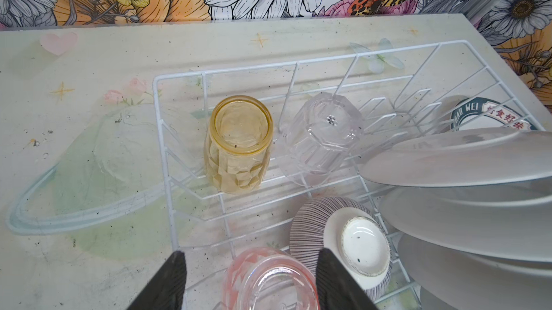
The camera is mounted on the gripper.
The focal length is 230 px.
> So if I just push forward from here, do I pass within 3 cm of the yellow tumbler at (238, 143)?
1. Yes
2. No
1. Yes
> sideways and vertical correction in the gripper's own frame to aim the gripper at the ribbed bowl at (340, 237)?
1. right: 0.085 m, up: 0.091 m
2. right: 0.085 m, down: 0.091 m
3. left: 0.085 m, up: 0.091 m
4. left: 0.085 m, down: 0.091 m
2. right: 0.085 m, down: 0.091 m
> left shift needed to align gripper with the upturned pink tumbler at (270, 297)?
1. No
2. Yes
1. No
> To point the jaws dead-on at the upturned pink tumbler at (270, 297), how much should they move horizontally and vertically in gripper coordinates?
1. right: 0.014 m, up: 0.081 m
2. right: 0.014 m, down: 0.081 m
2. right: 0.014 m, down: 0.081 m
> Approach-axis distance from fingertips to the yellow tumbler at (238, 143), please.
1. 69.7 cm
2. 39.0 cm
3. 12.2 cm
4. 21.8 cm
3. 12.2 cm
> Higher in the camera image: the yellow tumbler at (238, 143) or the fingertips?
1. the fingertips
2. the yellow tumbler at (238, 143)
2. the yellow tumbler at (238, 143)
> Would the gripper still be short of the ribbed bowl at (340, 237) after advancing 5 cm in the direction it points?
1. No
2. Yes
2. Yes
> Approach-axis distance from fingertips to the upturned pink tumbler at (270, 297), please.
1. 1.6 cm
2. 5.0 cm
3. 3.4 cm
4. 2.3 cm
3. 3.4 cm
